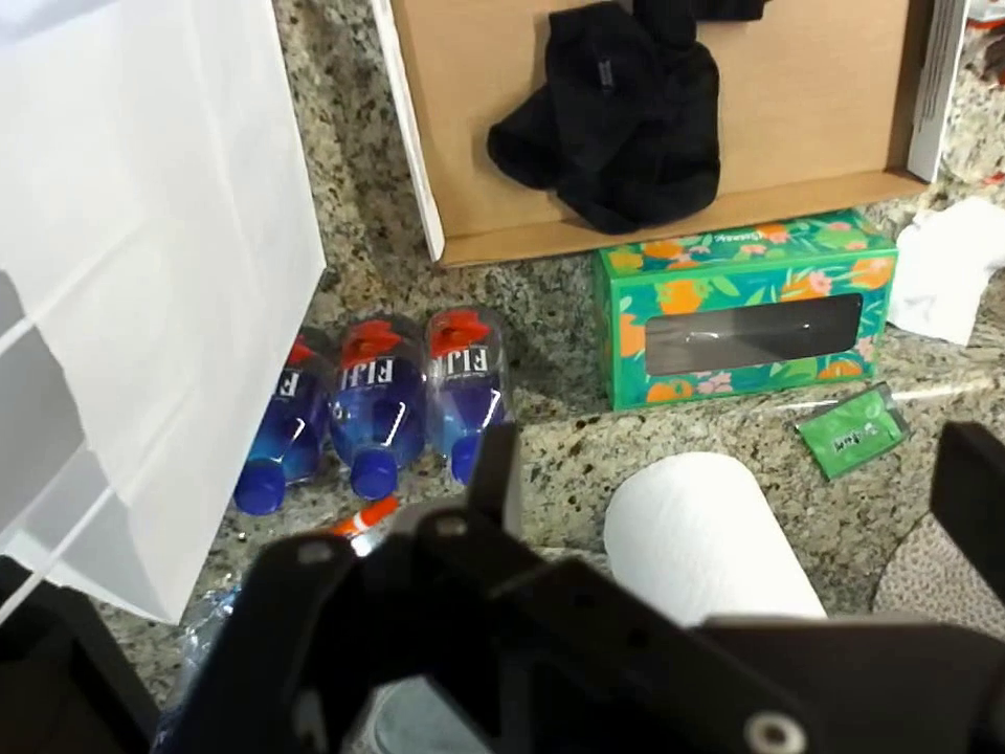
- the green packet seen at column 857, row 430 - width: 0.078 m
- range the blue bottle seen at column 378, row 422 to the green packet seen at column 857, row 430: 0.389 m
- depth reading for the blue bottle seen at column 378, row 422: 0.545 m
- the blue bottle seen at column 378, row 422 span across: 0.066 m
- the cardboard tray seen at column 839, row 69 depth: 0.588 m
